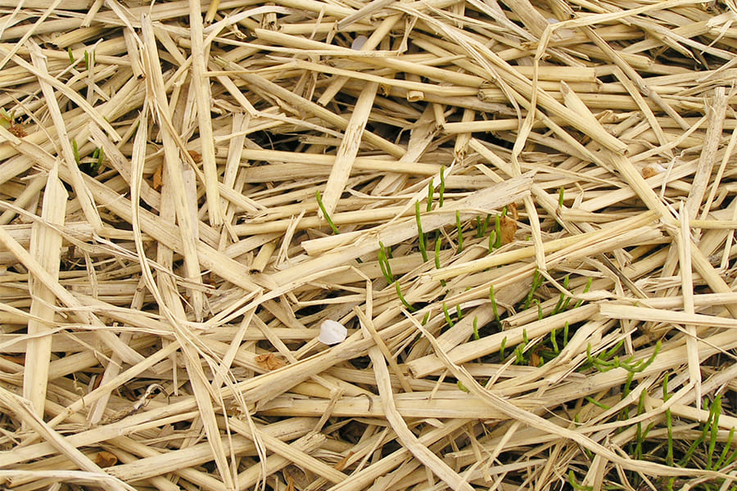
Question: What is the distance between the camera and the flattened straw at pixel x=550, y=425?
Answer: 37.0 centimeters

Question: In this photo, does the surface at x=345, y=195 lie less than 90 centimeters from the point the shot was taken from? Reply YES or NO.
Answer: YES

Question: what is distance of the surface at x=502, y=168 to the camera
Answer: 41.9 centimeters

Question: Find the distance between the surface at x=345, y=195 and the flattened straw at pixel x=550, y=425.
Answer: 13.0 centimeters

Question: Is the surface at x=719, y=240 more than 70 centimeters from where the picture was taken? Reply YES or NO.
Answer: NO

